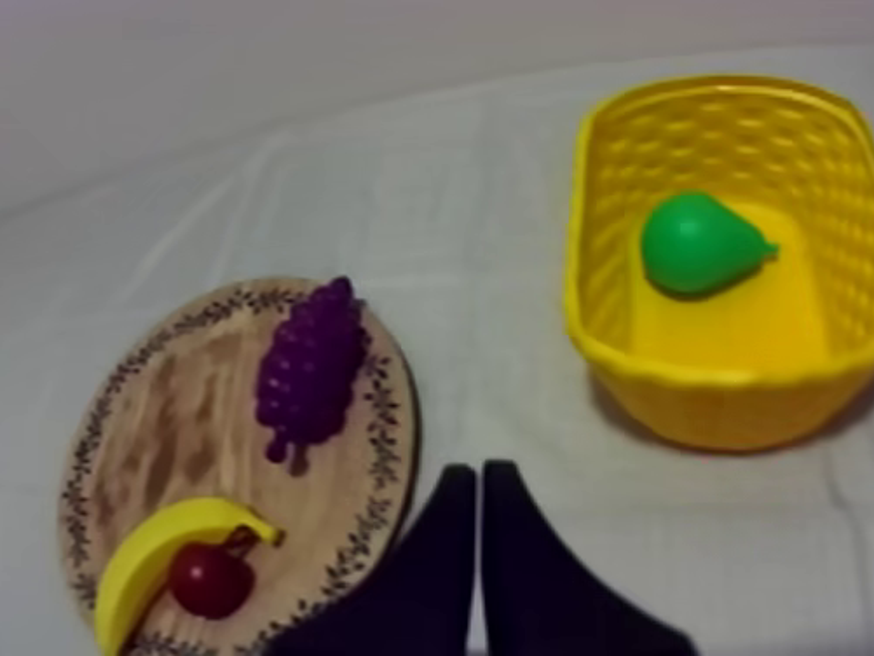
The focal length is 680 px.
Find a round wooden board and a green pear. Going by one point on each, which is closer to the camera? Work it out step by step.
Round wooden board: pixel (161, 419), depth ≈ 47.0 cm
Green pear: pixel (703, 241), depth ≈ 40.8 cm
Compare the depths: 40.8 < 47.0
Closer to the camera: green pear
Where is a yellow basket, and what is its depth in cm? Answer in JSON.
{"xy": [738, 400], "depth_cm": 29.9}
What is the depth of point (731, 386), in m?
0.285
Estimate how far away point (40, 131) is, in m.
0.653
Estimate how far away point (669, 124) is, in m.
0.422
